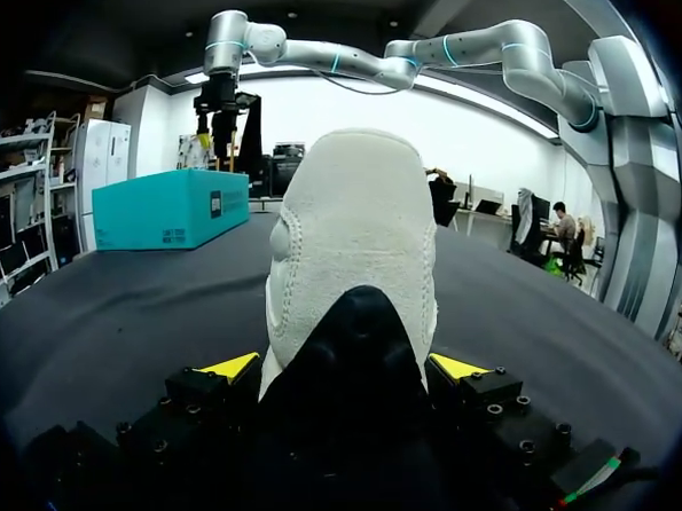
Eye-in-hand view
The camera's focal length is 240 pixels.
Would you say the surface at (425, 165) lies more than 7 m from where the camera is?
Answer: nope
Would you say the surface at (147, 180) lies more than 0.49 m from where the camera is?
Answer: nope
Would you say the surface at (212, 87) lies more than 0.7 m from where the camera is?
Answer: nope
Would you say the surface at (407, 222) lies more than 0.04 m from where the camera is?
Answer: yep
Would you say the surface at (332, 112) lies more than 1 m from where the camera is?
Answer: yep
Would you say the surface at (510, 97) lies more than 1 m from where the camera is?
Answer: yep
